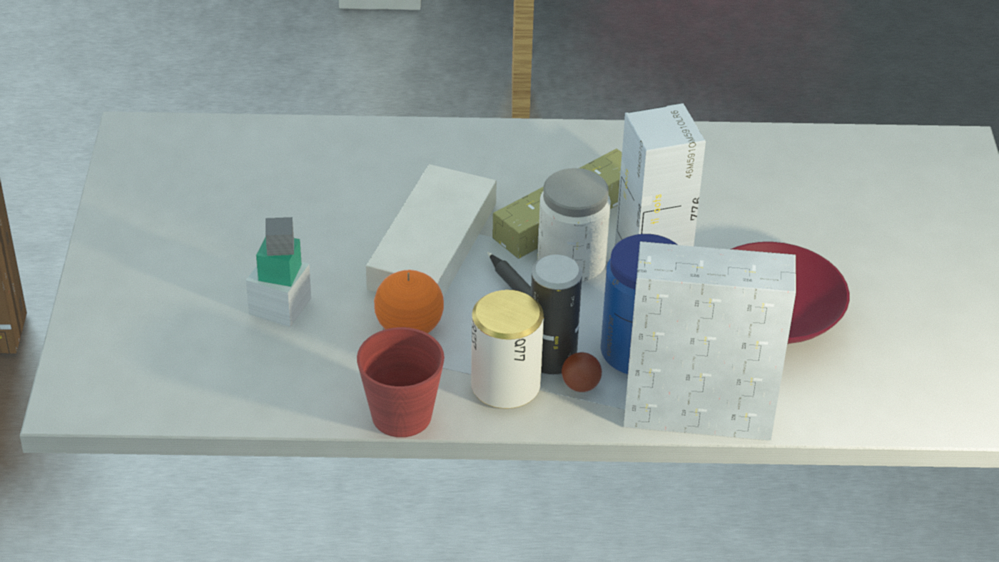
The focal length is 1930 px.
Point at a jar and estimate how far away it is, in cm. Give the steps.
Pixel: (575, 219)
Edge pixels: (539, 222), (608, 226)
Apparent span = √((608 − 539)² + (226 − 222)²) = 69 px
Real span ≈ 7.7 cm
Distance from the camera = focal length × real span ÷ apparent span = 1930 × 7.7 ÷ 69 = 215.4 cm
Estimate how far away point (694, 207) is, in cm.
213.0
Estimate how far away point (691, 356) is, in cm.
194.9
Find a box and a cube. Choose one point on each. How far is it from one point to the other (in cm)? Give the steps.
Box: pixel (660, 175), depth ≈ 208.3 cm
Cube: pixel (279, 297), depth ≈ 210.8 cm
Offset in the image plane ≈ 43.5 cm
Depth offset = 210.8 − 208.3 = 2.5 cm
Straight-line distance = √(offset in the image plane² + depth offset²) = √(43.5² + 2.5²) = 43.6 cm
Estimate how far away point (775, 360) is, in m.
1.939
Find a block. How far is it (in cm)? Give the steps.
Pixel: (280, 236)
Edge pixels: (278, 217), (280, 255)
Apparent span = √((280 − 278)² + (255 − 217)²) = 38 px
Real span ≈ 4.1 cm
Distance from the camera = focal length × real span ÷ apparent span = 1930 × 4.1 ÷ 38 = 208.2 cm
